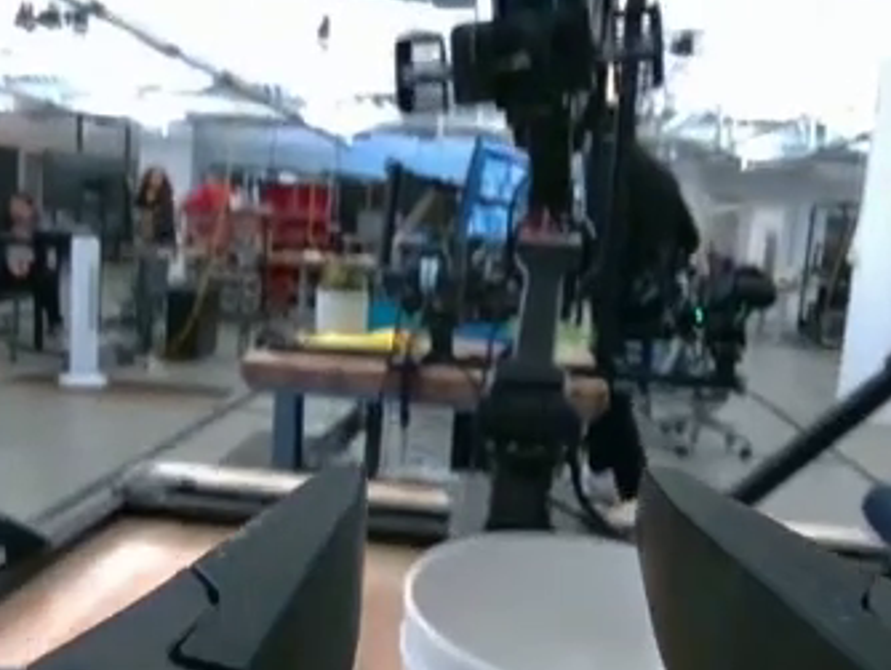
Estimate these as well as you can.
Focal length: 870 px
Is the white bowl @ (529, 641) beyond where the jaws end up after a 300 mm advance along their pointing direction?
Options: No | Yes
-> No
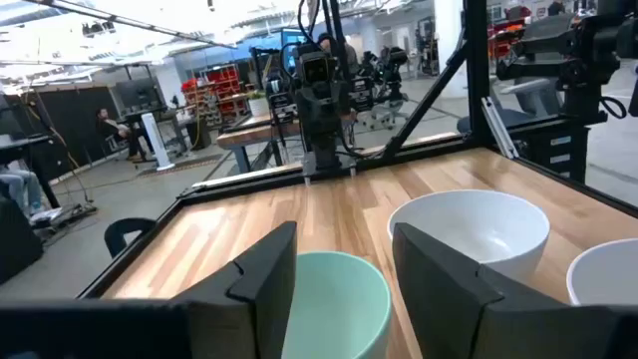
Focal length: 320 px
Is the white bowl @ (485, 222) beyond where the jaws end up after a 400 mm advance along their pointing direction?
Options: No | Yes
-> No
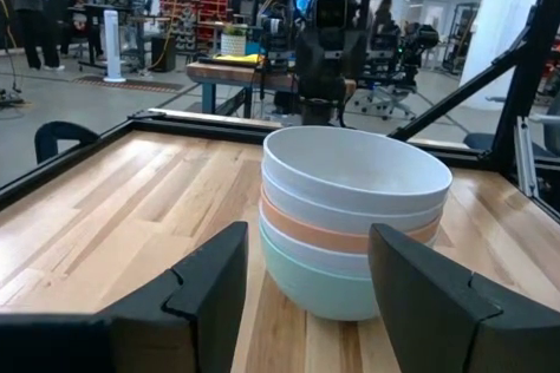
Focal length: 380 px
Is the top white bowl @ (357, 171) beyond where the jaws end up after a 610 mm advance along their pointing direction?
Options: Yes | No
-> No
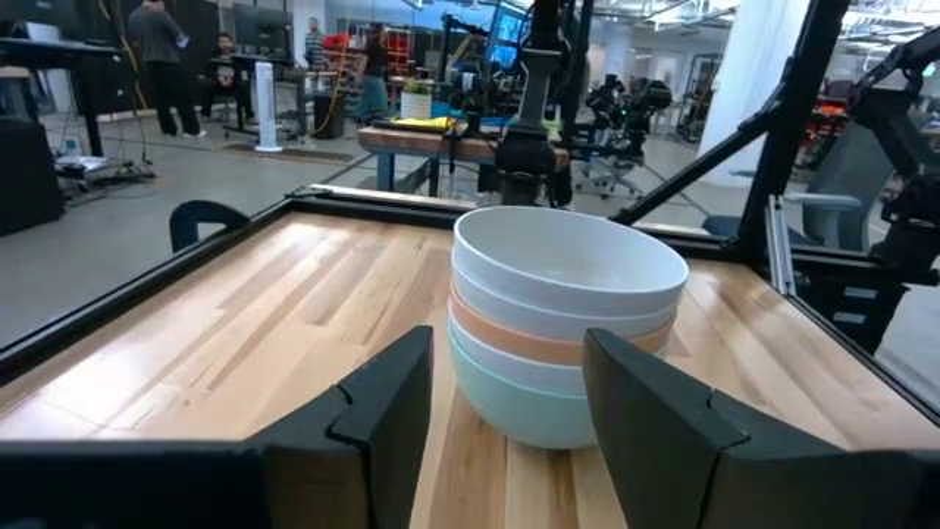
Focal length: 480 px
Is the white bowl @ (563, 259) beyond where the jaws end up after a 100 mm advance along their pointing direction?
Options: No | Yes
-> Yes
